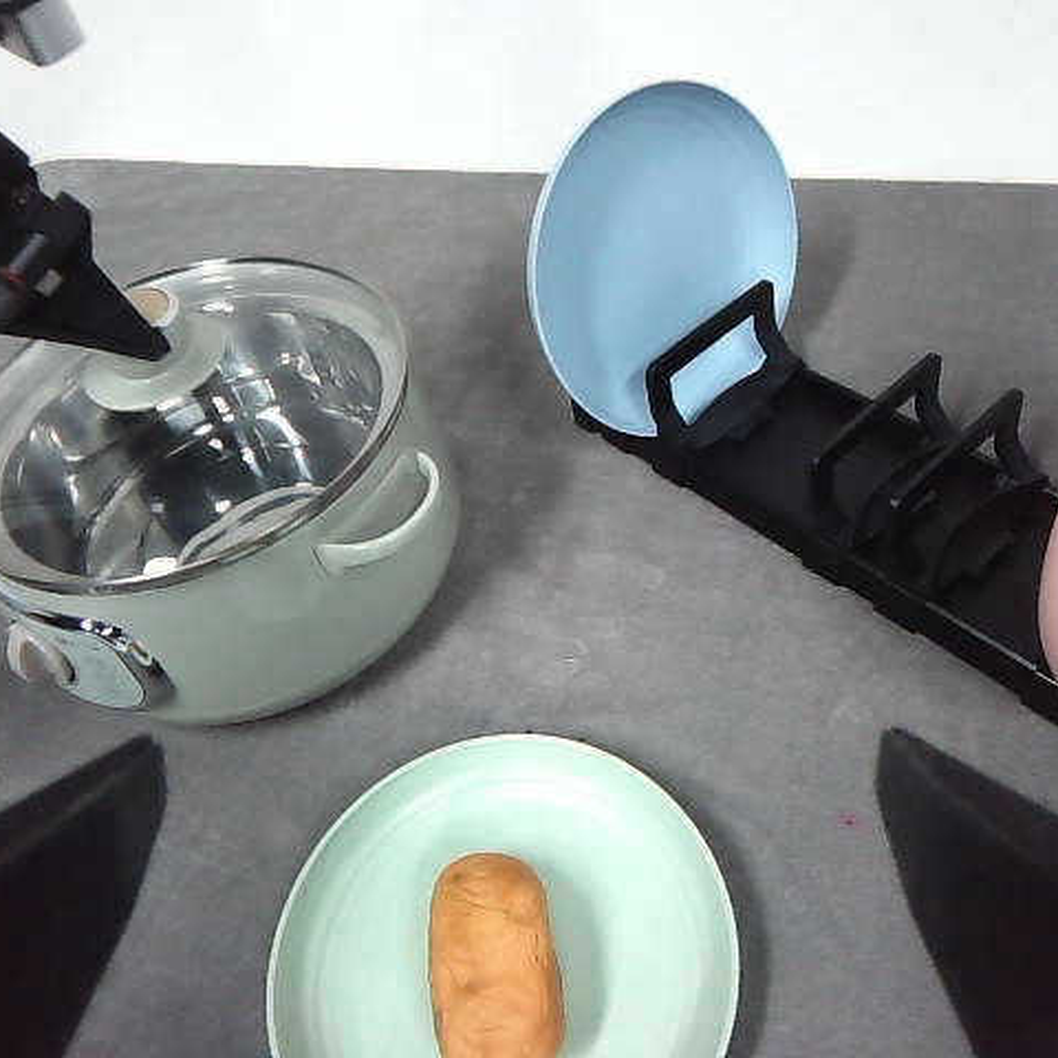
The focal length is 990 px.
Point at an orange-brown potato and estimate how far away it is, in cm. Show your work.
Position in the image: (497, 955)
Edge pixels: (428, 955), (556, 955)
Size in the image = 556 − 428 = 128 px
Physical size ≈ 5.1 cm
Depth = focal length × physical size / size in the image = 990 × 5.1 / 128 = 39.4 cm
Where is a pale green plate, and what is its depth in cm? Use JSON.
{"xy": [351, 929], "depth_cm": 45.4}
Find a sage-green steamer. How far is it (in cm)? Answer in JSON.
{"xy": [307, 620], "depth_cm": 48.3}
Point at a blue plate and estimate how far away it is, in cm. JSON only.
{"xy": [662, 252], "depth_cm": 60.3}
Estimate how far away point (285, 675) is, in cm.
50.1
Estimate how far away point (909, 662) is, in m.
0.505
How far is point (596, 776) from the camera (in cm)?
47.3
